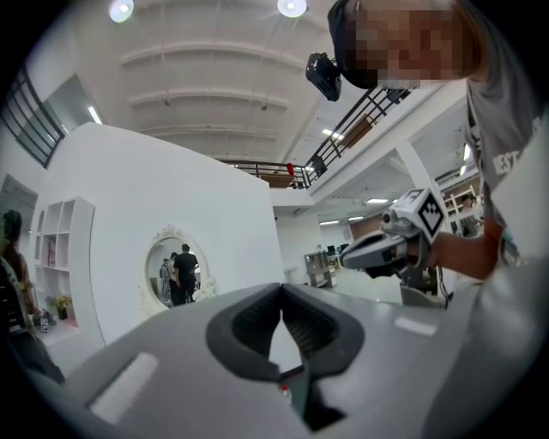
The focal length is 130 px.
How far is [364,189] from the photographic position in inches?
139.72

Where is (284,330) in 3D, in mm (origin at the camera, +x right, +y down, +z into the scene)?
(66, 997, 955)

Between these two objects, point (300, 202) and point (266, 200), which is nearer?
point (266, 200)

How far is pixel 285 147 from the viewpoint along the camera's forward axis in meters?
5.14

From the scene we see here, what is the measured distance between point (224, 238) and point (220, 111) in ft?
17.05

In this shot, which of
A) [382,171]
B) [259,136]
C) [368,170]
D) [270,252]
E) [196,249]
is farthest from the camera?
[259,136]

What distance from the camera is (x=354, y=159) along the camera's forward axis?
7.289ft

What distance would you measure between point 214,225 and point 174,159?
84.9 cm

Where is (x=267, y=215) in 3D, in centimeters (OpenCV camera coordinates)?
(-9.7, -4.4, 127.7)

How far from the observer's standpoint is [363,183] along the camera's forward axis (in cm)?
319.2

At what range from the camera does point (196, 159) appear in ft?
3.80

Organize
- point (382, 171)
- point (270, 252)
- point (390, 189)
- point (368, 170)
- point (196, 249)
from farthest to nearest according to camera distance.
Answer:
1. point (390, 189)
2. point (382, 171)
3. point (368, 170)
4. point (270, 252)
5. point (196, 249)

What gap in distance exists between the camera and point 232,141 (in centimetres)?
517.6

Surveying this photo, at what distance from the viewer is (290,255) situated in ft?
13.75

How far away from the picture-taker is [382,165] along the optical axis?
2.39m

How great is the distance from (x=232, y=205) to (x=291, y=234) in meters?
3.44

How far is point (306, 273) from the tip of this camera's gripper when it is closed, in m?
4.58

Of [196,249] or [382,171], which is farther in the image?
[382,171]

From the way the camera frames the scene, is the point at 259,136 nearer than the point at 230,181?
No

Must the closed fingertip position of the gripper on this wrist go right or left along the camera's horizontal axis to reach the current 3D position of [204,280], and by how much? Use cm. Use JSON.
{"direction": "left", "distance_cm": 56.4}

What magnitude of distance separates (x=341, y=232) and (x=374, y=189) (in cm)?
325.0

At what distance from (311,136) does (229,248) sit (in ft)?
19.25

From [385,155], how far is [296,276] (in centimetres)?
398.5

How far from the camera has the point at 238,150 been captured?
5.73 m

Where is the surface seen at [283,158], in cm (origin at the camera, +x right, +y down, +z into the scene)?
(29.3, -279.9, 549.7)

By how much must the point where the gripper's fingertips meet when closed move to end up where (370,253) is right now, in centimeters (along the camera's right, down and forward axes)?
(13.9, -0.1, 6.6)

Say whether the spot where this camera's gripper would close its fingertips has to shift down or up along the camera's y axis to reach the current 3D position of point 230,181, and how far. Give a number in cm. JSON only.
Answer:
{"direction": "up", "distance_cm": 44.5}
